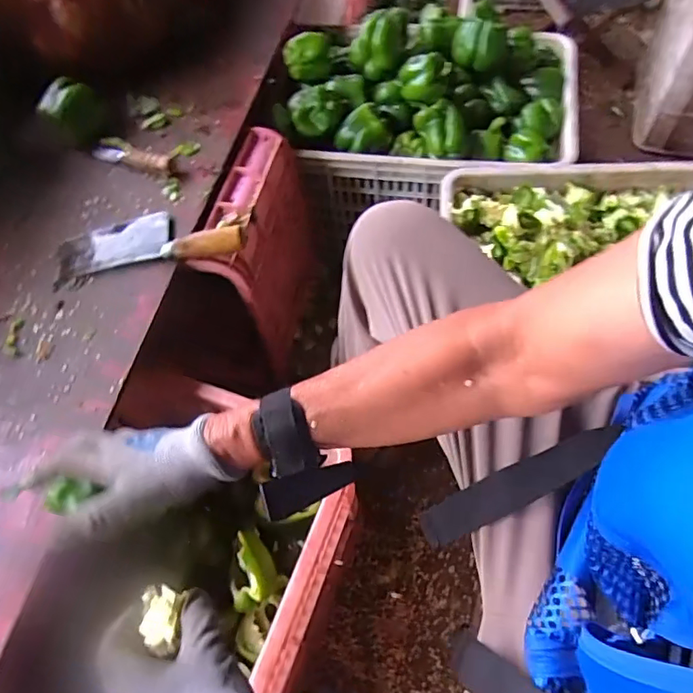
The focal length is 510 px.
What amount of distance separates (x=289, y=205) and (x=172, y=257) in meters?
0.286

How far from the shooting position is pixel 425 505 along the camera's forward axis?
2.733ft

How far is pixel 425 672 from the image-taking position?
2.269ft

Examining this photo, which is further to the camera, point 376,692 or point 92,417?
point 376,692

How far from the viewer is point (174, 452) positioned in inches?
13.79

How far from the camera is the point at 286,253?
864mm

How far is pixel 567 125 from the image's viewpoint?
0.831 m

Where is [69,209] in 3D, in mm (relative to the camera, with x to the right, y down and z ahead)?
(-394, -194, 727)

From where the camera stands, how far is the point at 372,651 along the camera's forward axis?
2.333 feet

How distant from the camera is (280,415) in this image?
1.147ft

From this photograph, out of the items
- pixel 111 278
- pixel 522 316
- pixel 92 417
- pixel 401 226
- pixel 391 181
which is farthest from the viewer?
pixel 391 181

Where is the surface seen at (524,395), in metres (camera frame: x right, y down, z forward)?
(0.115, 0.032, 0.332)

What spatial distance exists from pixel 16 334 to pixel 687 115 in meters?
1.286

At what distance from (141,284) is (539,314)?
497 millimetres

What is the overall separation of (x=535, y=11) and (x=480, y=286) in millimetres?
1373

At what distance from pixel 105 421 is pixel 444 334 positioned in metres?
0.392

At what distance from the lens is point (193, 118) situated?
2.634 ft

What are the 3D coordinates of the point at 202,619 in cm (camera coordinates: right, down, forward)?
(-9.7, 18.4, 33.5)

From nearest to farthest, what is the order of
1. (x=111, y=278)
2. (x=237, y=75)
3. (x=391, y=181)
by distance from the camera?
1. (x=111, y=278)
2. (x=391, y=181)
3. (x=237, y=75)

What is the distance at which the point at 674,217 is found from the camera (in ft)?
0.776

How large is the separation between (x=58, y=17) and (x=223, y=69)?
0.278 m

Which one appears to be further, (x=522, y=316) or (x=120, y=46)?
(x=120, y=46)

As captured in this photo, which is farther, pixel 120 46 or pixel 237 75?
pixel 237 75
